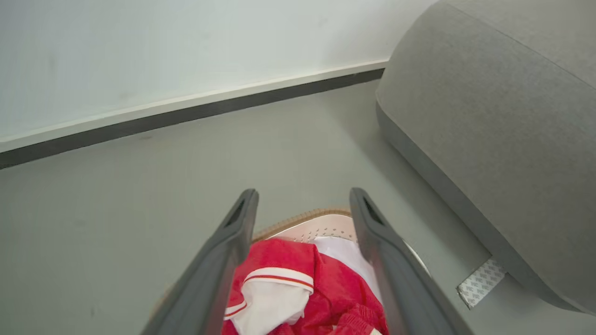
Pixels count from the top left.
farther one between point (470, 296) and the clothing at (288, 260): Point (470, 296).
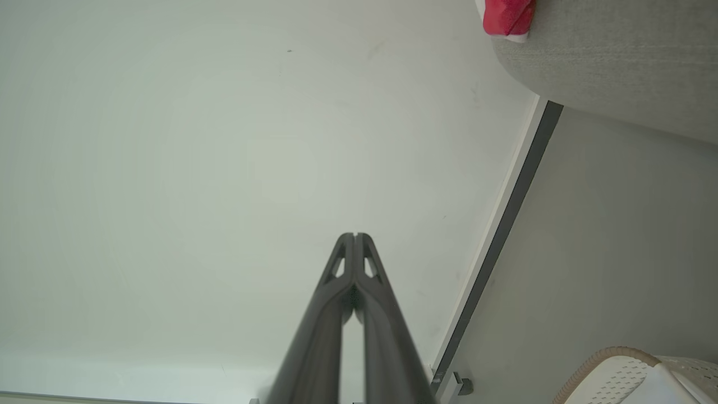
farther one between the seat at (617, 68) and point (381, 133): Point (381, 133).
